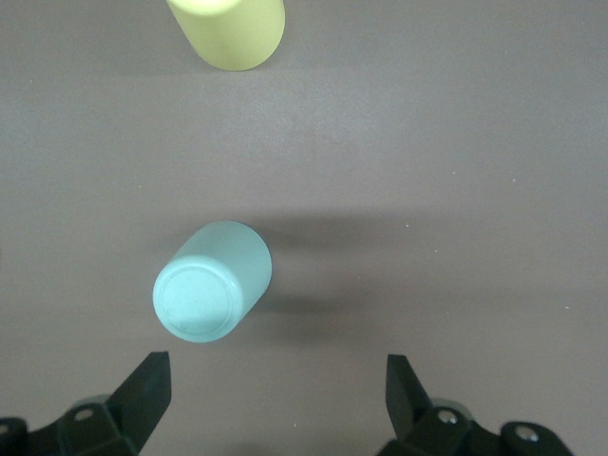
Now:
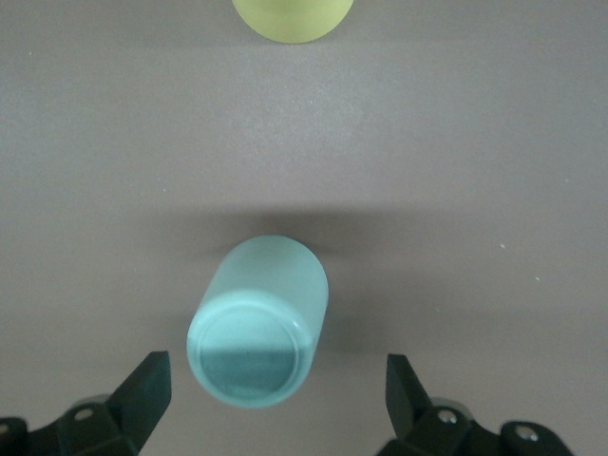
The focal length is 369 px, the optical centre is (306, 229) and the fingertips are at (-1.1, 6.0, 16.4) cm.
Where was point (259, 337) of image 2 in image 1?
[205, 290]
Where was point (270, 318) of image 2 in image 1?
[211, 276]
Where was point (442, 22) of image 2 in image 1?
[351, 52]
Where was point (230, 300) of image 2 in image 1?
[181, 263]
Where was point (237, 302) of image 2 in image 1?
[186, 264]
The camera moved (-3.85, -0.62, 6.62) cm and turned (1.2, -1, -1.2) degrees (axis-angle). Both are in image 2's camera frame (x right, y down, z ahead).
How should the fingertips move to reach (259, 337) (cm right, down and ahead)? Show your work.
Same point in image 1: (205, 290)
Lens distortion: small
With the camera's turn undone = (205, 290) rotated by (-1.2, 1, 1.2) degrees = (210, 296)
Parallax in x = 210 - 259 = -49 px
Pixels from centre = 210 - 306 = -96 px
Depth = (focal length * move right - pixels from centre * move ahead) / parallax = (369 * (-3.85) - (-96) * 6.62) / (-49) = (-1420.65 - (-635.52)) / (-49) = -785.13 / (-49) = 16.0 cm
Right of the camera = (x - centre x) * depth / focal length = (259 - 306) * 16.0 / 369 = -2.0 cm
Down from the camera = (y - centre y) * depth / focal length = (337 - 229) * 16.0 / 369 = 4.7 cm
Offset = (right, down, depth) - fingertips = (-2.0, 4.7, 16.0) - (-1.1, 6.0, 16.4) = (-0.9, -1.3, -0.4) cm
If I closed now, would that point be between the fingertips? maybe
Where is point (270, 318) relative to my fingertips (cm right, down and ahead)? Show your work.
Same point in image 1: (211, 276)
Lens distortion: small
With the camera's turn undone = (211, 276) rotated by (-1.2, 1, 1.2) degrees = (217, 282)
Parallax in x = 217 - 270 = -53 px
Pixels from centre = 217 - 306 = -89 px
Depth = (focal length * move right - pixels from centre * move ahead) / parallax = (369 * (-3.85) - (-89) * 6.62) / (-53) = (-1420.65 - (-589.18)) / (-53) = -831.47 / (-53) = 15.7 cm
Right of the camera = (x - centre x) * depth / focal length = (270 - 306) * 15.7 / 369 = -1.5 cm
Down from the camera = (y - centre y) * depth / focal length = (318 - 229) * 15.7 / 369 = 3.8 cm
Offset = (right, down, depth) - fingertips = (-1.5, 3.8, 15.7) - (-1.1, 6.0, 16.4) = (-0.4, -2.2, -0.7) cm
If I closed now, would that point be between the fingertips? no
